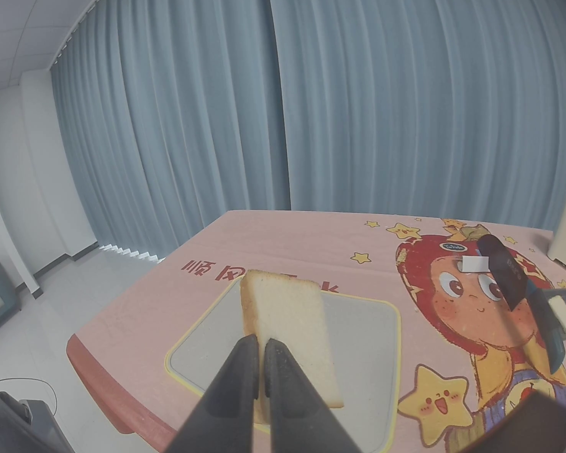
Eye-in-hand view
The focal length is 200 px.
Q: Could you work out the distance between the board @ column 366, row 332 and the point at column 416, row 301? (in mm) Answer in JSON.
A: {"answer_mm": 99}
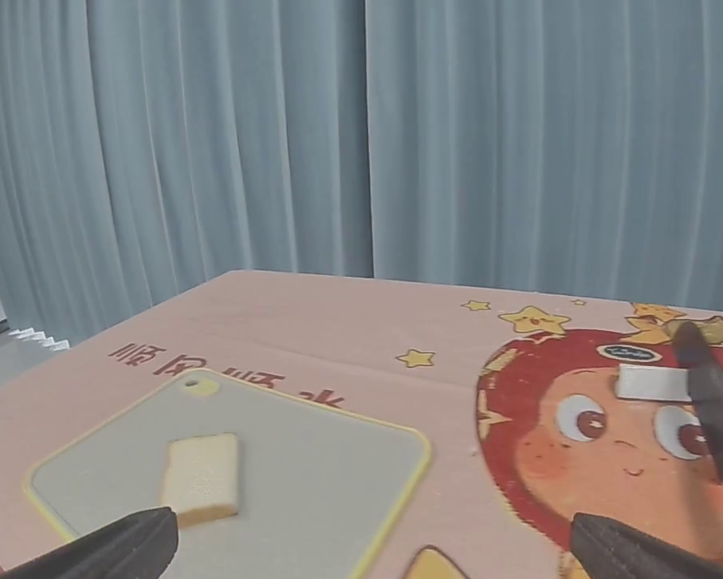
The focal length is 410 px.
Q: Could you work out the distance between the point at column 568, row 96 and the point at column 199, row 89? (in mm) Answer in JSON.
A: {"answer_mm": 1124}
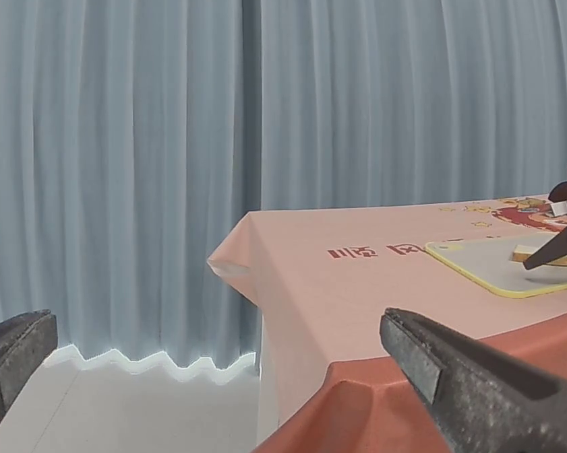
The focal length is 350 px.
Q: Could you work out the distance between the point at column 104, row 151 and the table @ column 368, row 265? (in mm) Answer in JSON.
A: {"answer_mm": 1094}
